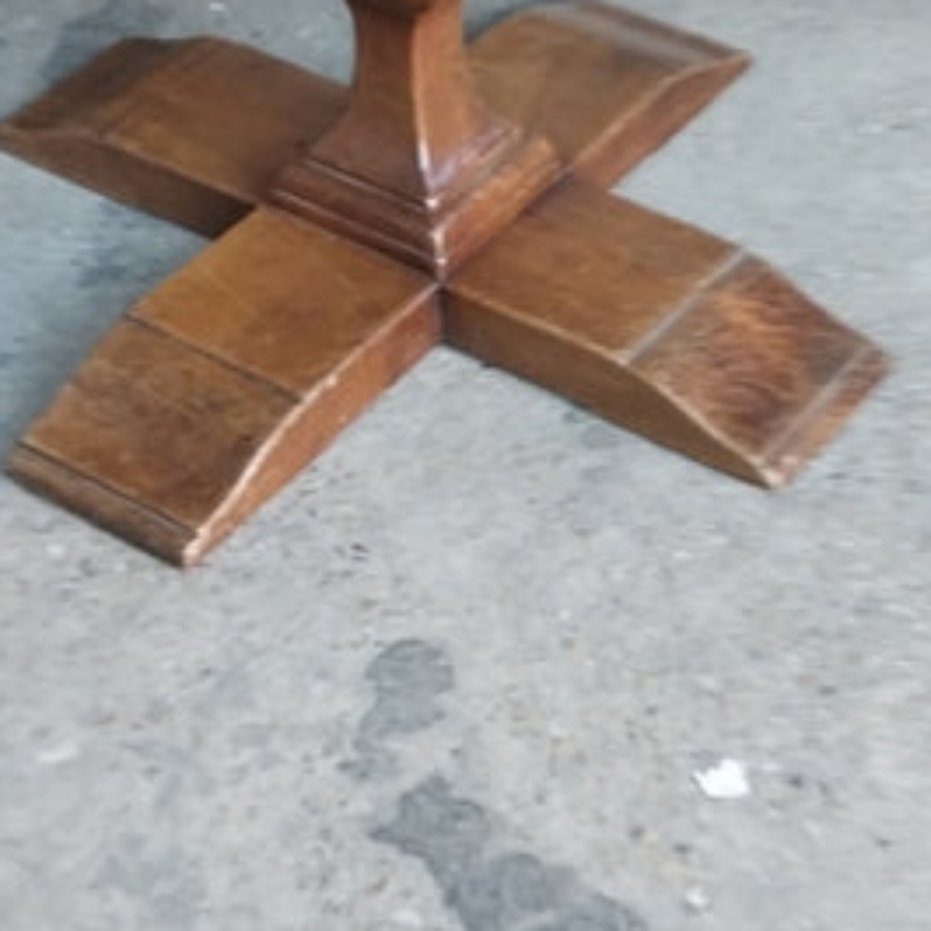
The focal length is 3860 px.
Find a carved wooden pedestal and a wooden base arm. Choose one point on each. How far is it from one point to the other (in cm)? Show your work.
Carved wooden pedestal: at (407, 162), depth ≈ 274.7 cm
Wooden base arm: at (663, 334), depth ≈ 271.3 cm
Difference in the image plane ≈ 21.8 cm
Depth difference = 274.7 − 271.3 = 3.4 cm
Total distance = √(difference in the image plane² + depth difference²) = √(21.8² + 3.4²) = 22.1 cm
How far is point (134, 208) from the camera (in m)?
2.937
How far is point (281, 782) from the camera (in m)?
2.481
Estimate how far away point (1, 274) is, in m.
2.867
